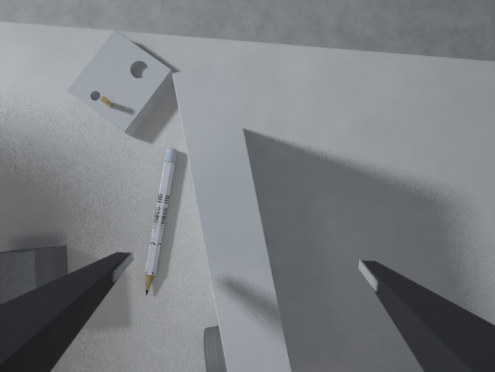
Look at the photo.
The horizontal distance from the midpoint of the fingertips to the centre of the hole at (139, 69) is 7 inches.
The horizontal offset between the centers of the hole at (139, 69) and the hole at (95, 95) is 2 inches.
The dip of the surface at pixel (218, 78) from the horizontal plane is 0°.
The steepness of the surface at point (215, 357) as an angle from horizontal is 21°.
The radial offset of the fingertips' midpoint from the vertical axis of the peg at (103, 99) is 7 inches.
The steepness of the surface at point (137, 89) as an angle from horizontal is 0°.
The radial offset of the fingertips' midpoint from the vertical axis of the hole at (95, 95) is 7 inches.
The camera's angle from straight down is 4°.
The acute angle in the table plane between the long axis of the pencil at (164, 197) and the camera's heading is 8°.
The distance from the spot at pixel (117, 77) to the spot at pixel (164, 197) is 5 inches.
